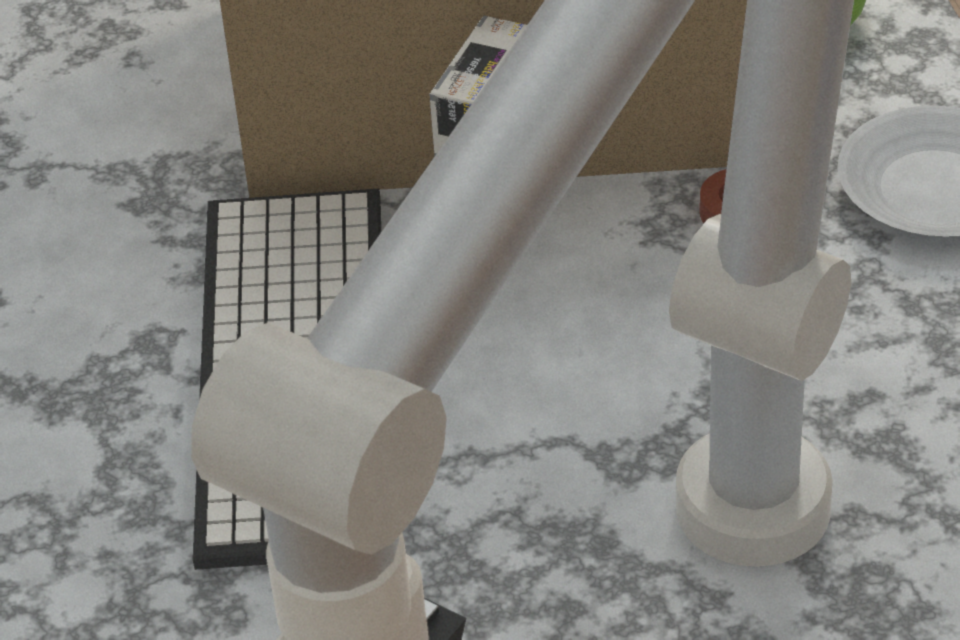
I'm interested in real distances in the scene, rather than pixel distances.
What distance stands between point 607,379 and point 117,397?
1.130 feet

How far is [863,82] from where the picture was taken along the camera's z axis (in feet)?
6.544

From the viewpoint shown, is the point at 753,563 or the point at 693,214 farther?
the point at 693,214

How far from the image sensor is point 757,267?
58.85 inches

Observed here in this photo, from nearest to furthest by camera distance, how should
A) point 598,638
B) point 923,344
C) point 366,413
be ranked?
1. point 366,413
2. point 598,638
3. point 923,344

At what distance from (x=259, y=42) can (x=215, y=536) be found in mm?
382

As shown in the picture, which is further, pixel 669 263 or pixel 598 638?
pixel 669 263

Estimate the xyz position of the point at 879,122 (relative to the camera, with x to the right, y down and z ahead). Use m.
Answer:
(0.304, -0.150, 1.927)

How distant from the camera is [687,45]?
6.062 ft

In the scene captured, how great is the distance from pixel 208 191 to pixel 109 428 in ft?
0.832

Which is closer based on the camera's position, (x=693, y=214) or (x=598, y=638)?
(x=598, y=638)

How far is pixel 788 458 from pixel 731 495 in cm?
4.7

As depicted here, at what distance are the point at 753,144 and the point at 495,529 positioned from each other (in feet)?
1.174

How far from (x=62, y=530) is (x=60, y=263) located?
26.8 centimetres

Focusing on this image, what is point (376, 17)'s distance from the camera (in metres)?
1.819

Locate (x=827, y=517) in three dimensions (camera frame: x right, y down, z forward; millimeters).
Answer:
(226, 128, 1649)

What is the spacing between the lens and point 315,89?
1.862 metres

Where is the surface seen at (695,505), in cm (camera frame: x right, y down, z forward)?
(13.9, 12.0, 163.5)

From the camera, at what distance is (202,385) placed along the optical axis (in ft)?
5.799

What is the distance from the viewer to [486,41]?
5.836 feet

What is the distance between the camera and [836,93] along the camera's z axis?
144.2 cm

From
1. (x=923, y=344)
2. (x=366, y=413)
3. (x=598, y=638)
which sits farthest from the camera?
(x=923, y=344)

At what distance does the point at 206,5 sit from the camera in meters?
2.113
